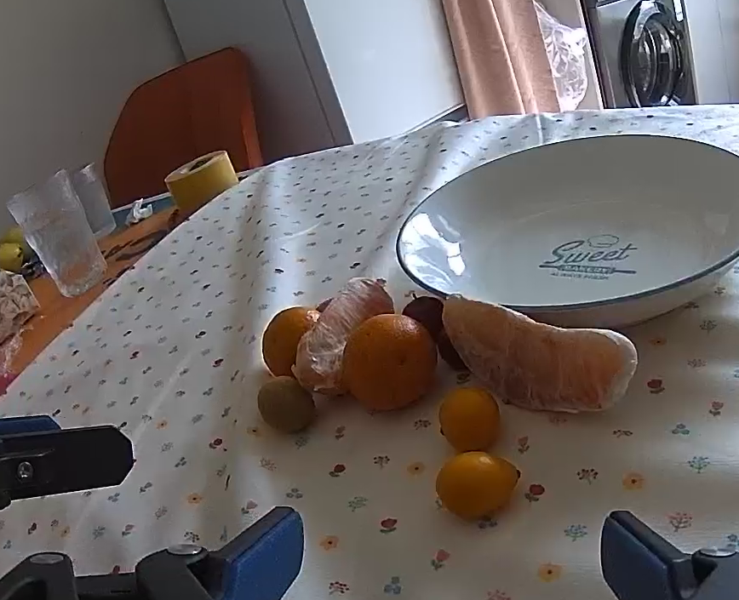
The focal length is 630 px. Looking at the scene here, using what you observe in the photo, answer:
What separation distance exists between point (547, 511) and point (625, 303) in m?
0.09

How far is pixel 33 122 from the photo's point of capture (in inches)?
50.00

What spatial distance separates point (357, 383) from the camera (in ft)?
0.92

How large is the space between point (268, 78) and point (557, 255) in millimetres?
1045

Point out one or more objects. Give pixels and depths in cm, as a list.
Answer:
- plate (424,231): 36.5 cm
- big peeled segment (536,355): 23.8 cm

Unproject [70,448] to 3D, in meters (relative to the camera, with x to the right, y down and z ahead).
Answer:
(-0.093, 0.042, 0.176)

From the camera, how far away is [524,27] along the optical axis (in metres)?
1.31

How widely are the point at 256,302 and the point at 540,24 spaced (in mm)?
1201

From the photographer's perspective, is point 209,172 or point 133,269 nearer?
point 133,269

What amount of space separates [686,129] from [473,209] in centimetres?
23.0

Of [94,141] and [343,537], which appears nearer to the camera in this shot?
[343,537]

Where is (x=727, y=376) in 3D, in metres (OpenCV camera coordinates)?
(0.145, 0.029, 0.228)

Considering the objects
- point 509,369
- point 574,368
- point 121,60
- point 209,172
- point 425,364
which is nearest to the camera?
point 574,368

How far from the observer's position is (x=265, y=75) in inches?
49.07

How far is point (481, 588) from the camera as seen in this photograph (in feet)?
0.62

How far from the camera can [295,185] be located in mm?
654

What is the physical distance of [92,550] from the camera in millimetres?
268

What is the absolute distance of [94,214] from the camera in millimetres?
788
